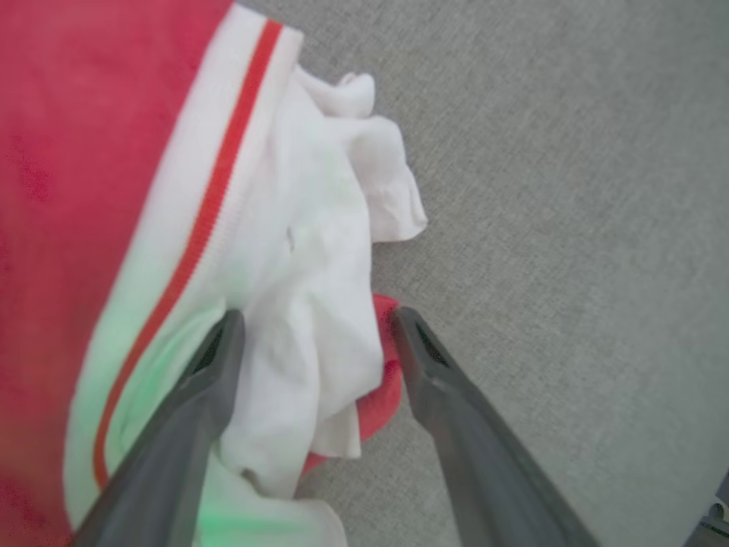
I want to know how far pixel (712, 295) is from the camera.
Roughly 6.8 inches.
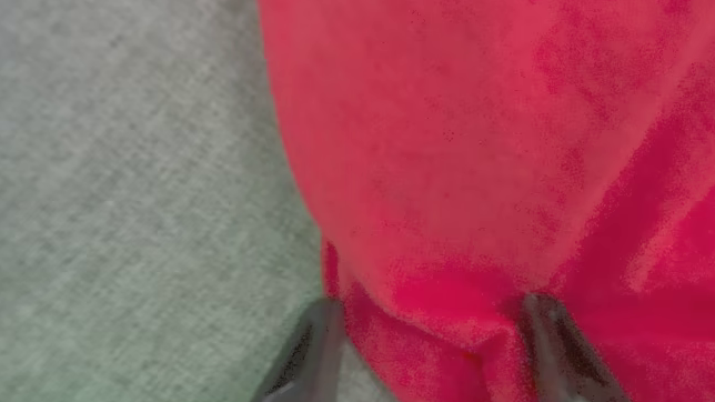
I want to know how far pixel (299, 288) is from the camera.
Roughly 3.7 inches.
